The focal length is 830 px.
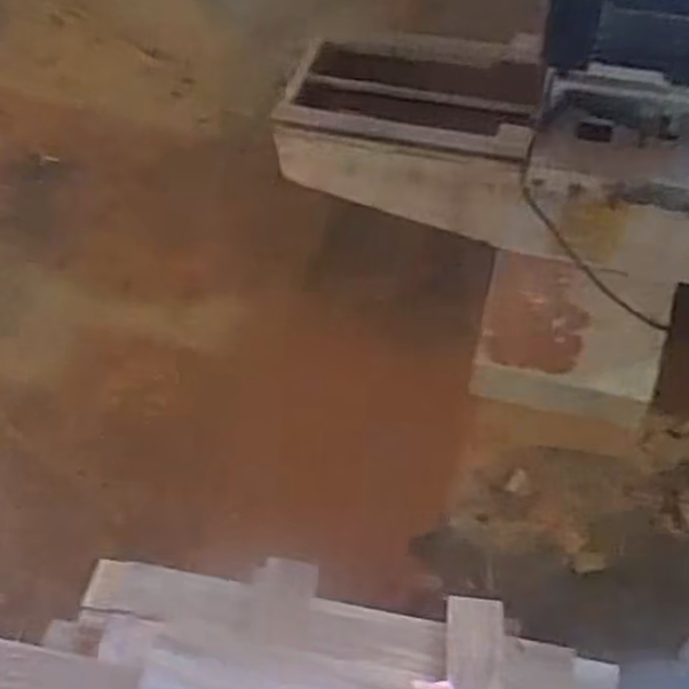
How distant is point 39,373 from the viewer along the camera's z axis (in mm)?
1685

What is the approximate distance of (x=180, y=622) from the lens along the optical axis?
0.683 metres

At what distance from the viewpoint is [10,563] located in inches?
56.93

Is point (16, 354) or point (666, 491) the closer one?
point (666, 491)

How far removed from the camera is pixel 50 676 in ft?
2.256

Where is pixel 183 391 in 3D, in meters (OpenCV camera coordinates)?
(-0.334, 0.099, 1.706)

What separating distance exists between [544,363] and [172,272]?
795 millimetres

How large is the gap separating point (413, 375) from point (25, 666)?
1.154 m

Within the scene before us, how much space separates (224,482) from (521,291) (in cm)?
69.1

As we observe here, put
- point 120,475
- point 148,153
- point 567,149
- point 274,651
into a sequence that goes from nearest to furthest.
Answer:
point 274,651 < point 567,149 < point 120,475 < point 148,153

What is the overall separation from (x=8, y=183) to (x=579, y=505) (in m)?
1.456

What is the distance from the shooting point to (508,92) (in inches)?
55.40

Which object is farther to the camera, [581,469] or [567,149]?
[581,469]

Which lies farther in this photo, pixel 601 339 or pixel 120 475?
pixel 120 475

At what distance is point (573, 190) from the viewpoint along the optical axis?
4.122 ft

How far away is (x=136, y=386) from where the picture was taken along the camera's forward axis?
5.505 feet

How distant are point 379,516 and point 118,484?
1.696ft

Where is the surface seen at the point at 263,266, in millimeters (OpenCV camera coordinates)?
(-173, -167, 1766)

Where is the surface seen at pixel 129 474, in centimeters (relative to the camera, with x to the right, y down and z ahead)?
(-42.4, 25.7, 161.4)

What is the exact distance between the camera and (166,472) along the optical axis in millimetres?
1638

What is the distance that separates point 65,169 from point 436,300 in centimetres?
97.2

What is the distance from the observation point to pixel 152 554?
1550 mm

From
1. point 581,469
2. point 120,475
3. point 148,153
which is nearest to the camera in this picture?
point 581,469
